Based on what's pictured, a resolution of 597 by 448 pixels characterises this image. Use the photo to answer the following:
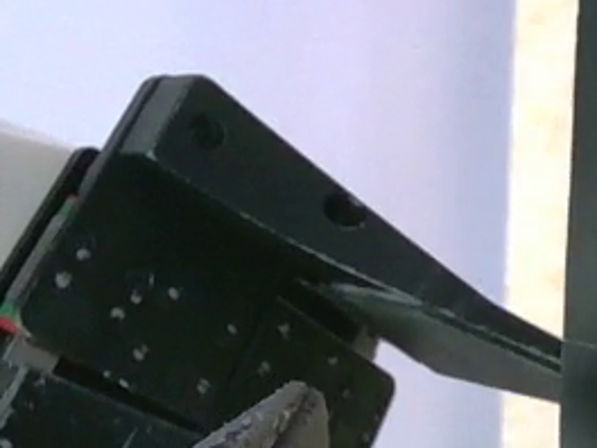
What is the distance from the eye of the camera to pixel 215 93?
0.214 metres

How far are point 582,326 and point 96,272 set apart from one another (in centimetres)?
10.7

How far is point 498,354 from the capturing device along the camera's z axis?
0.212 m

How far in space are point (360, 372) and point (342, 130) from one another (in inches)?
24.90

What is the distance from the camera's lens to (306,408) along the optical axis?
0.134m

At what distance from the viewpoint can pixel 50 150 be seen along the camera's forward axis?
22.2 cm

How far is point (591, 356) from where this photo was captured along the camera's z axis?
5.31 inches

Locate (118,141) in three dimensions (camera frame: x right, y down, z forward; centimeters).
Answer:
(-3.5, -1.7, 21.4)

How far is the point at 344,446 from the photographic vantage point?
24.6 centimetres

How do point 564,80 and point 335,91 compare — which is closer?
point 564,80

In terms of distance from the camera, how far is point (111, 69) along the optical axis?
0.822 metres

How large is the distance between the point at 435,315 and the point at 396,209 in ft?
2.214

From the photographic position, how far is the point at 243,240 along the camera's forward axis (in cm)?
22.6

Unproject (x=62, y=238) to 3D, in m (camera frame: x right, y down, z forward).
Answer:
(-0.044, 0.003, 0.206)

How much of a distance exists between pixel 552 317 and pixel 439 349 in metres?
0.572

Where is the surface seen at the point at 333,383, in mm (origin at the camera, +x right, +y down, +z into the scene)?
(9, 39, 244)

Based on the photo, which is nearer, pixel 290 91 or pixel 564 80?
pixel 564 80

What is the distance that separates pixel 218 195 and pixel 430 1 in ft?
2.363

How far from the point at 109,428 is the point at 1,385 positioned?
0.066 feet

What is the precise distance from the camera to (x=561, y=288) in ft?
2.509
